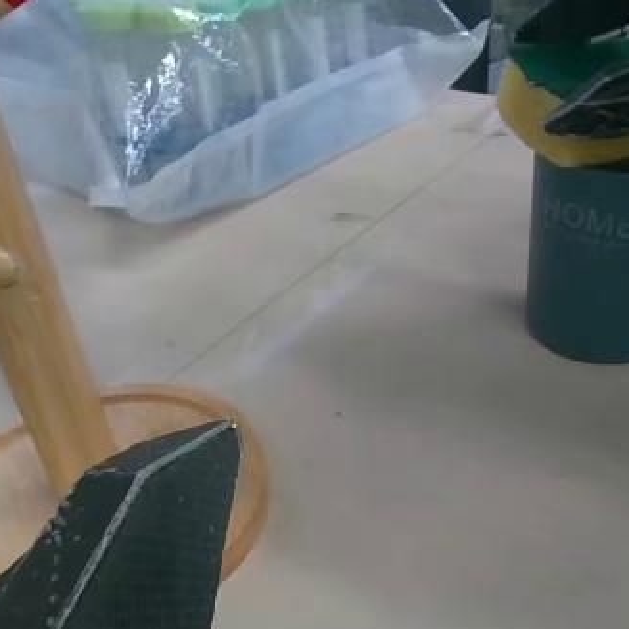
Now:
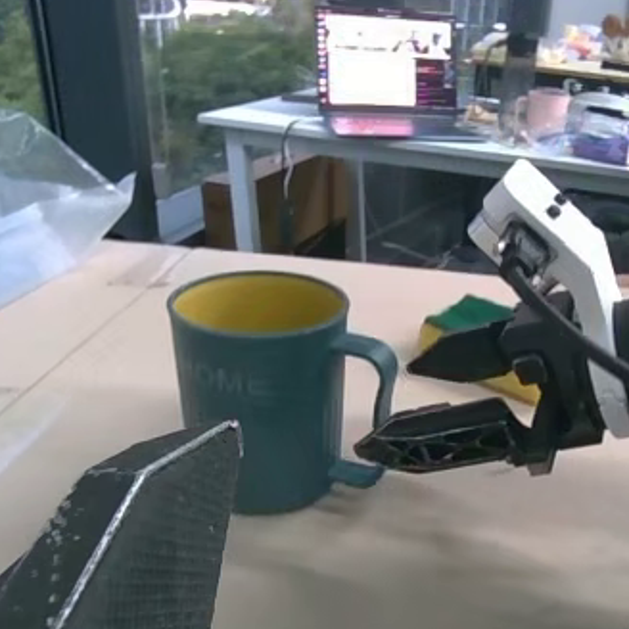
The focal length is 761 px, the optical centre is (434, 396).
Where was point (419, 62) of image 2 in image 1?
out of view
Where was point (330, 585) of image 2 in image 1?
out of view
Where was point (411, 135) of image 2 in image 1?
out of view
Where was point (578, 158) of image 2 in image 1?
out of view
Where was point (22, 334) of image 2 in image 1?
[378, 170]
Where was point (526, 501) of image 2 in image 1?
out of view
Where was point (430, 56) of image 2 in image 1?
out of view
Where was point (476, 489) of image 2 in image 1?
out of view
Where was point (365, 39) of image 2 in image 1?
out of view
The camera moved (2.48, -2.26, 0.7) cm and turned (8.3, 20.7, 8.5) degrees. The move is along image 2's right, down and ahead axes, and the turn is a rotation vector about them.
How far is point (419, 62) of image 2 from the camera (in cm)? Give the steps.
In image 1: out of view, so can't triangulate
Depth by eye ≈ 141.5 cm
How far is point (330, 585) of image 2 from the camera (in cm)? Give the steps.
In image 1: out of view, so can't triangulate
Depth by eye ≈ 31.4 cm
